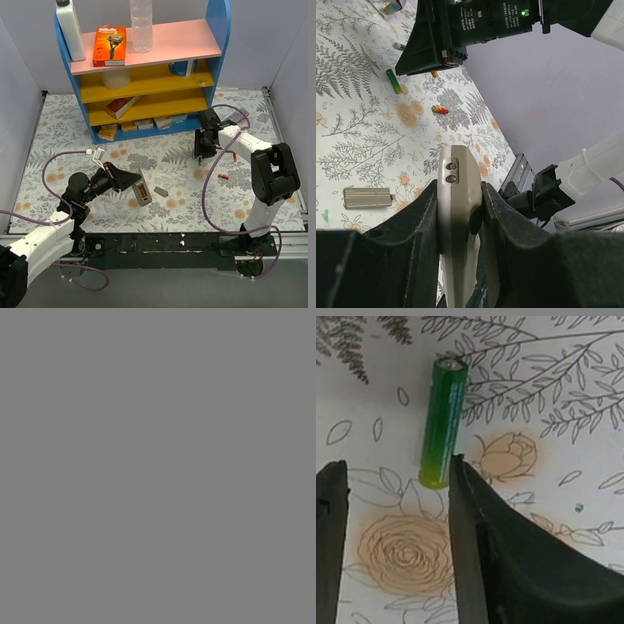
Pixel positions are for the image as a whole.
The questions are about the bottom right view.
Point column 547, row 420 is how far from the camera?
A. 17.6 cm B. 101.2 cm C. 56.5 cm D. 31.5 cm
A.
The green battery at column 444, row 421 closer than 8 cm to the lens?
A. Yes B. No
B.
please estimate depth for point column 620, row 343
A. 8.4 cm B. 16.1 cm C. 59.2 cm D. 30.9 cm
B.
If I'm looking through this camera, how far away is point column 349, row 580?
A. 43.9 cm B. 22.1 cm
B.
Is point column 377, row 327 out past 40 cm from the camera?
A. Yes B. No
B.
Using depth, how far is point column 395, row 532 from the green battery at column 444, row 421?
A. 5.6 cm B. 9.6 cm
A.
